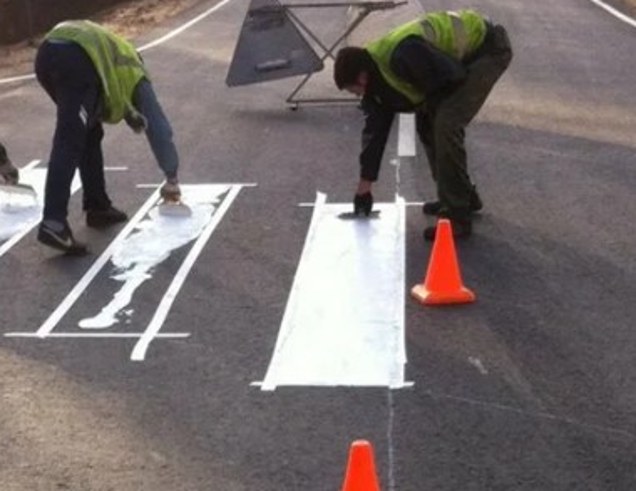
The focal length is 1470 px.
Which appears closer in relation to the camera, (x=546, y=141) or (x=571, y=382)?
(x=571, y=382)

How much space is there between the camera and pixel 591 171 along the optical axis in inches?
450

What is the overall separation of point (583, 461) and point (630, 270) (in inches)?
117

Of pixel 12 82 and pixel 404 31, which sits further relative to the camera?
pixel 12 82

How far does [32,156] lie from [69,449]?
695 centimetres

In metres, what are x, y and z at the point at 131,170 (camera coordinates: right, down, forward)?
(-1.52, -0.61, 11.95)

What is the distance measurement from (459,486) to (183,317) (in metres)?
2.69

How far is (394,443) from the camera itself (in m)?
6.11

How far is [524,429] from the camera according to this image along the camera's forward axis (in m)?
6.24

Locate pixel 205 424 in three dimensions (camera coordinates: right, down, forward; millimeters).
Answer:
(-493, 783, 6401)

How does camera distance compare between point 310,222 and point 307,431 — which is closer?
point 307,431

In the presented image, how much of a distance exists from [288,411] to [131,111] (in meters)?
3.93

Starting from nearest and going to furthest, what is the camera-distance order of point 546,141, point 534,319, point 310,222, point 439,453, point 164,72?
1. point 439,453
2. point 534,319
3. point 310,222
4. point 546,141
5. point 164,72

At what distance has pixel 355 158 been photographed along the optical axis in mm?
12243

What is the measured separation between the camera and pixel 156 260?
9158 mm

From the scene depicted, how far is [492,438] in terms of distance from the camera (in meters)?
6.15

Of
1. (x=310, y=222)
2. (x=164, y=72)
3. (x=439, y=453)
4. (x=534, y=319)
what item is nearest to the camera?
(x=439, y=453)

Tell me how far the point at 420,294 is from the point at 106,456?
258 cm

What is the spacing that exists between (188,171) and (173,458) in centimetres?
603

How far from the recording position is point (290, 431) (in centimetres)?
628

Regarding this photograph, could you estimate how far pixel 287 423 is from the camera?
6.38m

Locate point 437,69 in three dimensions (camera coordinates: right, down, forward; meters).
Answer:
(0.72, -1.06, 8.97)

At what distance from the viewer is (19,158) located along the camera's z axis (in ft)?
41.6
